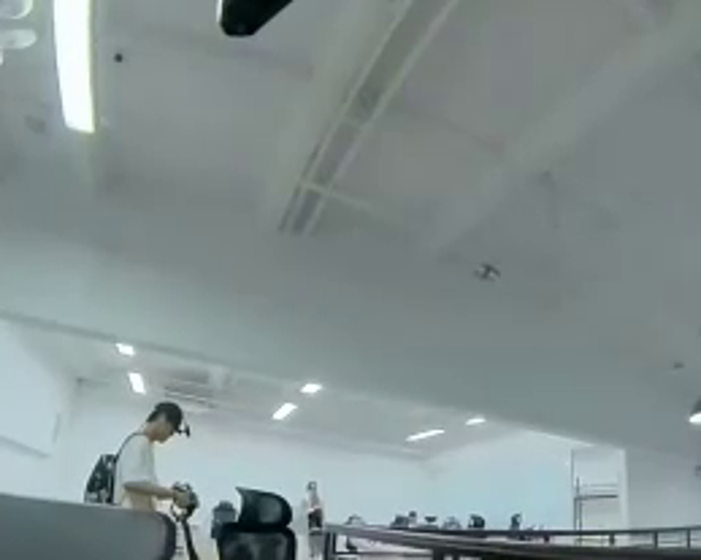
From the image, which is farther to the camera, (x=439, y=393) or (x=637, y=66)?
(x=439, y=393)

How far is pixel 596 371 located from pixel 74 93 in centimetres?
517.5

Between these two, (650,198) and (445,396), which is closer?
(650,198)

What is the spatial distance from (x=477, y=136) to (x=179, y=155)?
2.153 meters

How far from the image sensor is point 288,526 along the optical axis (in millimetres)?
1546

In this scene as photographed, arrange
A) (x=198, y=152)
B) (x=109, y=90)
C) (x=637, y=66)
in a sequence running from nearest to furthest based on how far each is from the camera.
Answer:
(x=637, y=66) → (x=109, y=90) → (x=198, y=152)

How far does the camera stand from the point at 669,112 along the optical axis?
2.281m

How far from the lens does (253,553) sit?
1.375 meters

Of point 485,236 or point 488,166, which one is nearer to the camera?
point 488,166

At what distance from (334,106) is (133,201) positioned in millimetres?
1895

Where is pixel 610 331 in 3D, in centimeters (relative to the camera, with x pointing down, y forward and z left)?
(47.1, 426.8, -306.0)

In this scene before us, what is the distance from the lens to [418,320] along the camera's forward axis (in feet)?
12.222

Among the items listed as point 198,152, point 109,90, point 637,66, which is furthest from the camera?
point 198,152

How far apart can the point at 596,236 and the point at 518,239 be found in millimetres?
703

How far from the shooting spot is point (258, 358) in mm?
3220

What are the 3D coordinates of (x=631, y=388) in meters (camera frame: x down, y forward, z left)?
(1.189, 4.280, -3.529)

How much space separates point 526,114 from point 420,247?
1560mm

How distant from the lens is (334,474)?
553.7 cm

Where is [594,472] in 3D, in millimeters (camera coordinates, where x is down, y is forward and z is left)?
(2358, 4288, -3168)

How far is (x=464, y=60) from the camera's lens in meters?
2.409

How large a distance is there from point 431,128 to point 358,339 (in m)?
1.769

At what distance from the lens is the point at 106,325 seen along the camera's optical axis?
2.964 meters

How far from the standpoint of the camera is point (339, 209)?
3.534m
